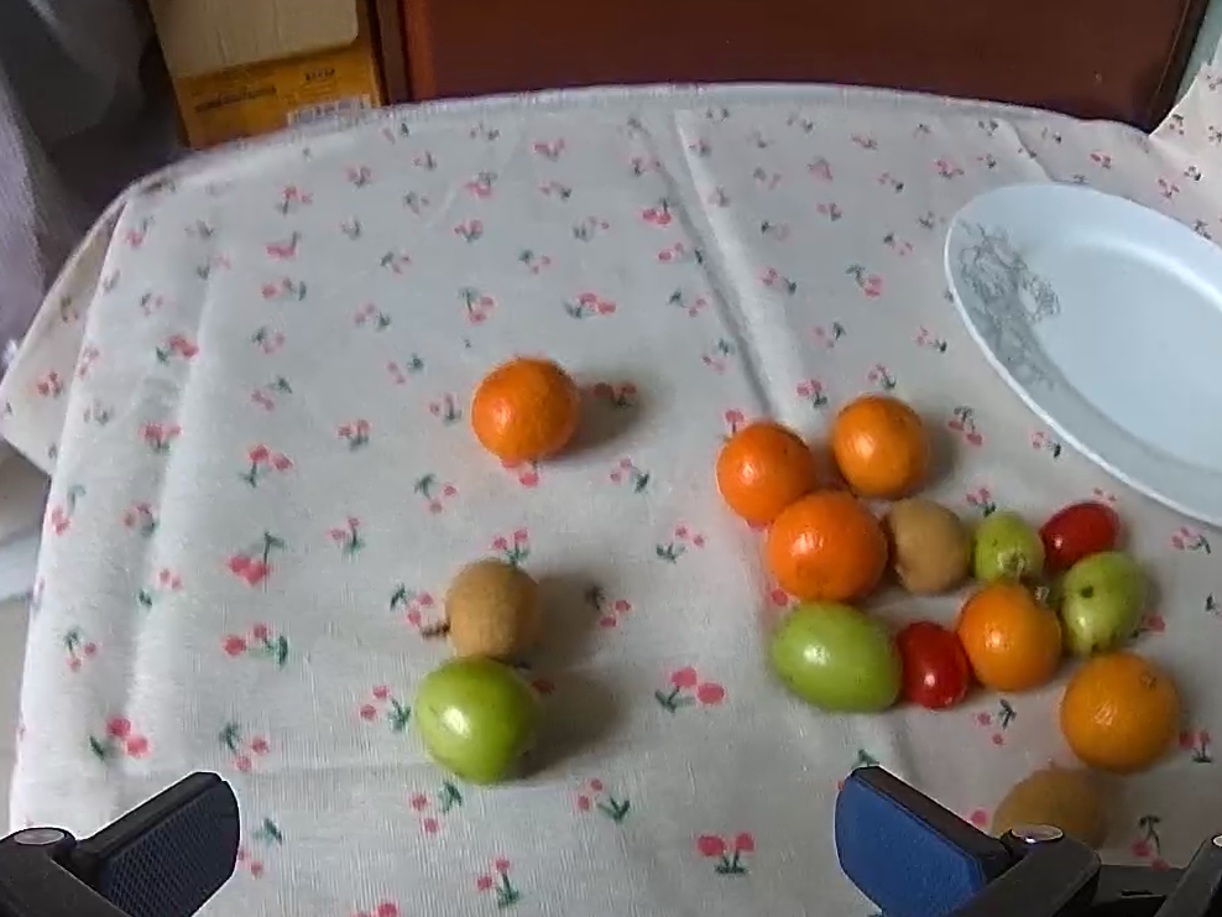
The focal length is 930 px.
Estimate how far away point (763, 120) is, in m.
0.402
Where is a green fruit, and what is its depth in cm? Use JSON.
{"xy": [478, 718], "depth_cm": 21.1}
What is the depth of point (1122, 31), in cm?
37.5
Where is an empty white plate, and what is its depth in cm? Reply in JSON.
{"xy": [1157, 357], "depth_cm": 31.3}
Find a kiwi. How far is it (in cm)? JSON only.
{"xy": [494, 608], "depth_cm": 23.0}
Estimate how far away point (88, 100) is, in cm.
45.2
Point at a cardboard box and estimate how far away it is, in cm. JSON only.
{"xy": [260, 31], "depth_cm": 46.4}
